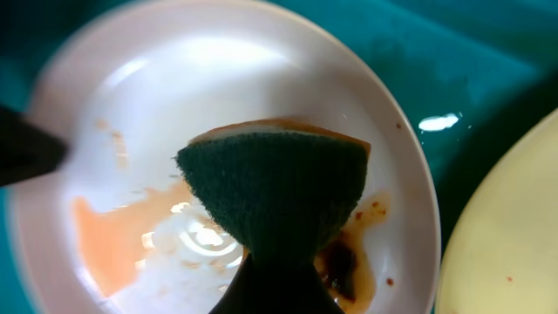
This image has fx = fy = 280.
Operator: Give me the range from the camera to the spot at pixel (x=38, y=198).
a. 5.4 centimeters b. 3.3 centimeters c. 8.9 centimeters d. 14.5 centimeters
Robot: d
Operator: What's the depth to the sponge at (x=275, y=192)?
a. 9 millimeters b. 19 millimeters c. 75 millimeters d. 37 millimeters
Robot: c
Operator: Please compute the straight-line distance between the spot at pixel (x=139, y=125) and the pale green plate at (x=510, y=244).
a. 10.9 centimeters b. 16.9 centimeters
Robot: b
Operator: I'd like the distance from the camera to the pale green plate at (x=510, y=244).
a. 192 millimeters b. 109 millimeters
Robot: b
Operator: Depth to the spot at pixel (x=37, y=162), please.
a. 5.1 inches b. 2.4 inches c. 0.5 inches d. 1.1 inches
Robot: a
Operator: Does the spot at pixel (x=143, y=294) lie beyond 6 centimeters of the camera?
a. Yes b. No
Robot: a
